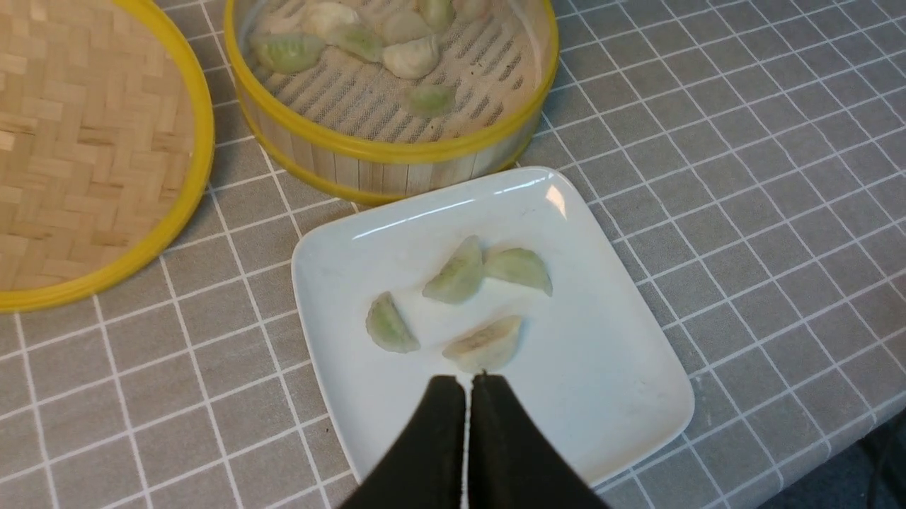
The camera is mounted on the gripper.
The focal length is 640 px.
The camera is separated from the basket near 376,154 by 44.1cm.
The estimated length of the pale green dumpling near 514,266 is 4.6cm.
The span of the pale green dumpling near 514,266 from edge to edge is 2.7cm.
